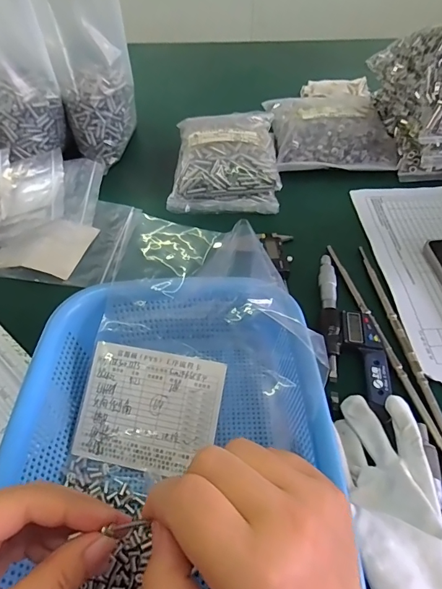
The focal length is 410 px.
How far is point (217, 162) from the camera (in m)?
0.529
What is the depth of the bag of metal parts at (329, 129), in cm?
61.7
